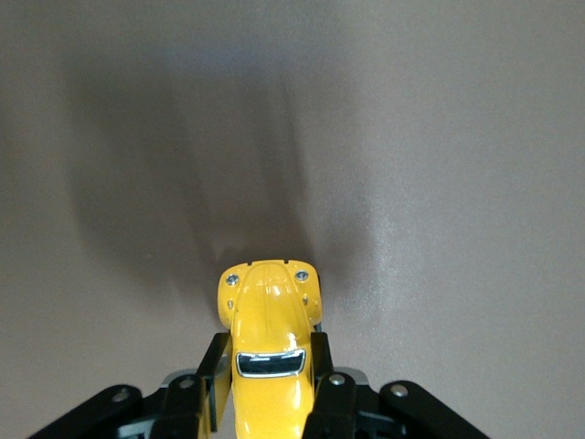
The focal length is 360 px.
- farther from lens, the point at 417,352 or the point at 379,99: The point at 417,352
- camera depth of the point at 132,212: 17.1 centimetres
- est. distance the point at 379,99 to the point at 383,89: 0.5 centimetres
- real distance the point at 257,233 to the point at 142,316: 7.5 centimetres
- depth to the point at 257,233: 17.1 centimetres
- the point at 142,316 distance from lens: 18.2 centimetres
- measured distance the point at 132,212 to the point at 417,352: 16.1 centimetres
